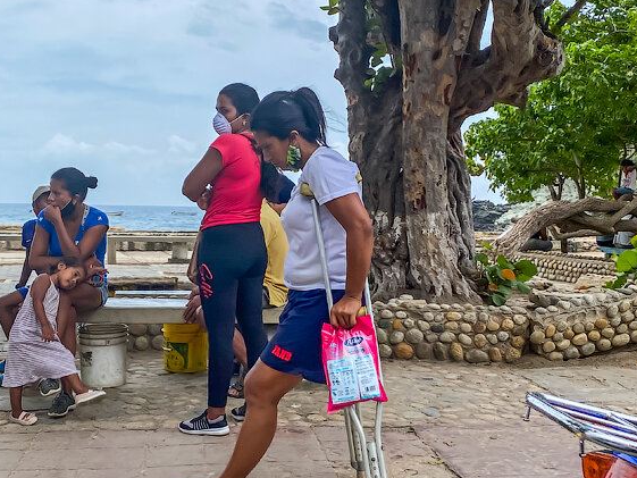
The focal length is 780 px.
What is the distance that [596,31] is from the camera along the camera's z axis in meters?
19.6

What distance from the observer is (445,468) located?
419cm

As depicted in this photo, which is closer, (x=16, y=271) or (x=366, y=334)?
(x=366, y=334)

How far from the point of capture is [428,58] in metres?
7.77

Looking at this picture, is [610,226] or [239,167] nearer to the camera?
[239,167]

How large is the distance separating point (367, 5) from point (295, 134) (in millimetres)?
5178

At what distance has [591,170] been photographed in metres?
21.7

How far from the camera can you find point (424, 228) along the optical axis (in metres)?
8.10

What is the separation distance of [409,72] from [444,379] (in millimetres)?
3157

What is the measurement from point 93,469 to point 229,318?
106cm

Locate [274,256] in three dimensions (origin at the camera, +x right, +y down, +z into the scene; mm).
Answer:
(-319, 123, 5576)

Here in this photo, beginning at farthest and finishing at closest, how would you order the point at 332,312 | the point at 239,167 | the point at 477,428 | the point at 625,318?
1. the point at 625,318
2. the point at 477,428
3. the point at 239,167
4. the point at 332,312

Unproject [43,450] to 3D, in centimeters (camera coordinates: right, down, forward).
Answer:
(-153, 118, 424)

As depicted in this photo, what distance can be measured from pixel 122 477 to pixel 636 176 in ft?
59.4

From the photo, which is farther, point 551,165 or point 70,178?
point 551,165

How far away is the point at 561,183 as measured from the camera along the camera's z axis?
2563 cm

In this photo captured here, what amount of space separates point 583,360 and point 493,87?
115 inches

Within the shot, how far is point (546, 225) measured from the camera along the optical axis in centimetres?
1681

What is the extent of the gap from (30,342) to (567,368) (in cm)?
471

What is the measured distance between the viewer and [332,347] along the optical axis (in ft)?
9.90

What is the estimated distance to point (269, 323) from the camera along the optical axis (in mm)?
5726

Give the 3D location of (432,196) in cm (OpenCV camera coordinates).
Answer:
(116, -43, 808)

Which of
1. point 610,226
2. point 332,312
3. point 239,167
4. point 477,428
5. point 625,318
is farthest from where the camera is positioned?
point 610,226
